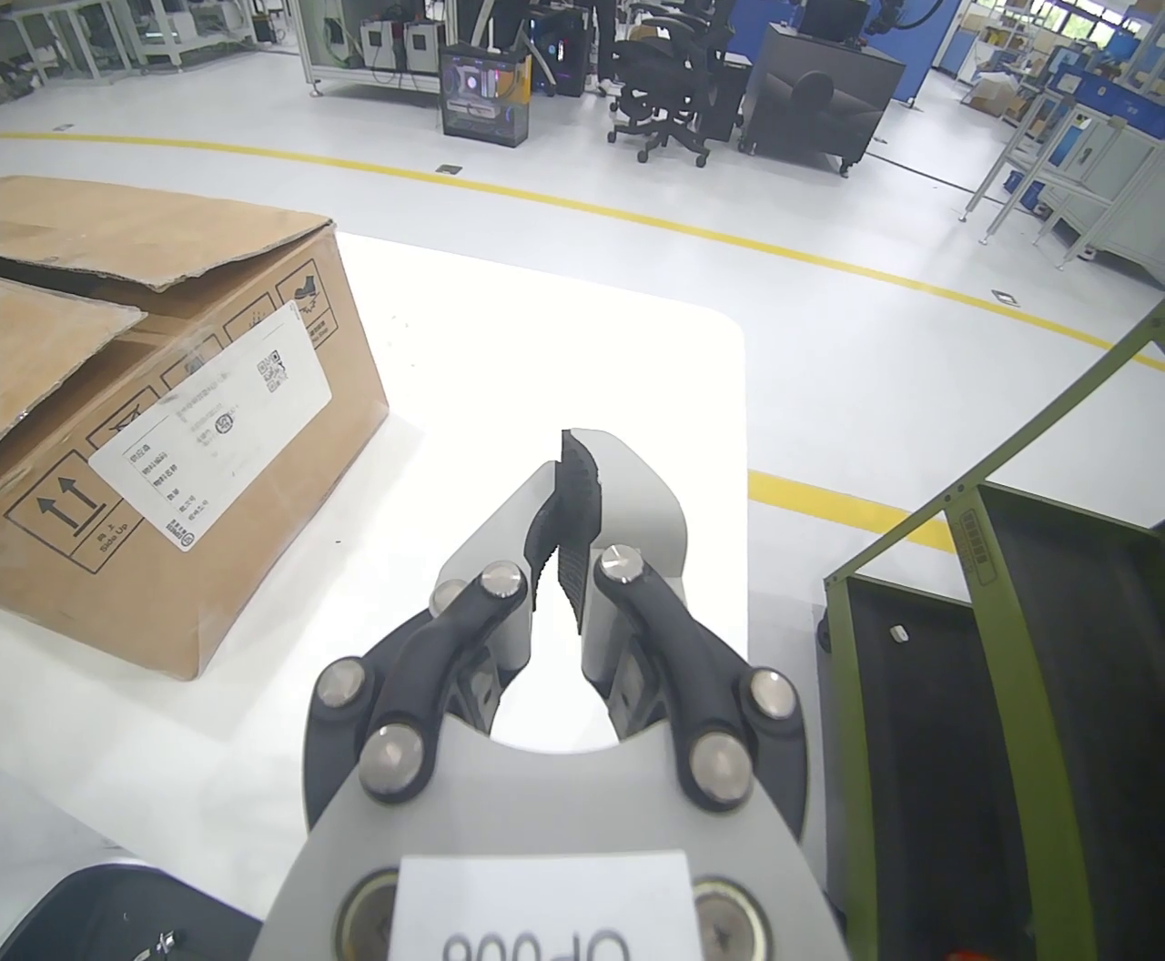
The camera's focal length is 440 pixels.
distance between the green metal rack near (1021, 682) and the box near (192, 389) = 81 centimeters
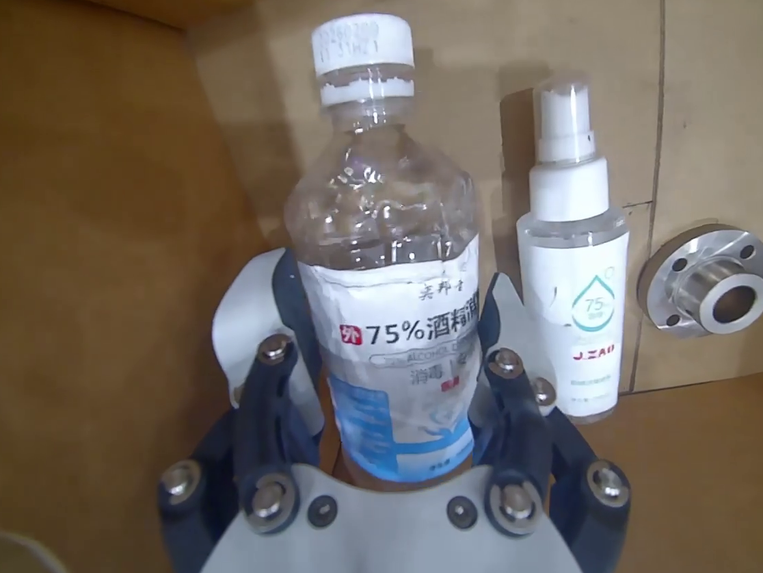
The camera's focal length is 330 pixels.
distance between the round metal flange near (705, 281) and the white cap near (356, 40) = 16 centimeters
